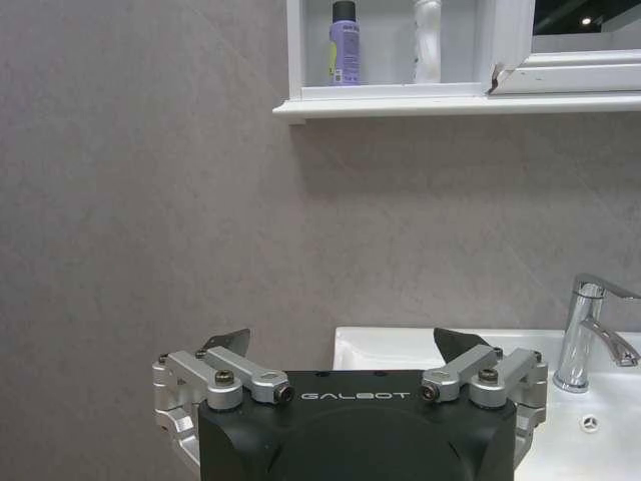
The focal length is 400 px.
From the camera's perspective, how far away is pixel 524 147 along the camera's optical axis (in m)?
0.645

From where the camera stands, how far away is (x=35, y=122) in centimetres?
71.1

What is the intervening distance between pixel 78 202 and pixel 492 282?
30.51 inches

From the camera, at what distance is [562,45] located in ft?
1.791

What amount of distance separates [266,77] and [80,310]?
1.912 ft

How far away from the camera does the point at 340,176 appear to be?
68.2 centimetres

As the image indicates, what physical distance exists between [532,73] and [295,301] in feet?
1.692

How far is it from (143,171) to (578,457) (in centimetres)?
86.0

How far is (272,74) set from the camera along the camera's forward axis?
65.6cm

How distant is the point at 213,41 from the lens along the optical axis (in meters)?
0.653

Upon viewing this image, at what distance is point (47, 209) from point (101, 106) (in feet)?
0.749

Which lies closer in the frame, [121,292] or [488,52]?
[488,52]

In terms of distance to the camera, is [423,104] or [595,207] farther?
[595,207]

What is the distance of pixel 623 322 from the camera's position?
69.4cm

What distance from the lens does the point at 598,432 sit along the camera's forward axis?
60.2 centimetres

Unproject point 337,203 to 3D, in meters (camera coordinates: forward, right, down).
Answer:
(0.693, 0.026, -0.073)

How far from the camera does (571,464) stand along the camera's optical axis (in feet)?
1.977

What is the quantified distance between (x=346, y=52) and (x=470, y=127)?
9.41 inches

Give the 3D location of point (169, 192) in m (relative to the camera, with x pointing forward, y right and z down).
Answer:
(0.717, -0.278, -0.096)

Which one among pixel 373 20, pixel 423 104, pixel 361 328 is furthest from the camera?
pixel 361 328

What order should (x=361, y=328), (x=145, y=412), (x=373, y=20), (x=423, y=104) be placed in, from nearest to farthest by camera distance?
(x=423, y=104) < (x=373, y=20) < (x=361, y=328) < (x=145, y=412)

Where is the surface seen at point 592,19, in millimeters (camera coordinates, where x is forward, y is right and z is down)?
(540, 372, -312)

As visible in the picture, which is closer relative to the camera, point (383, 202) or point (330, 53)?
point (330, 53)
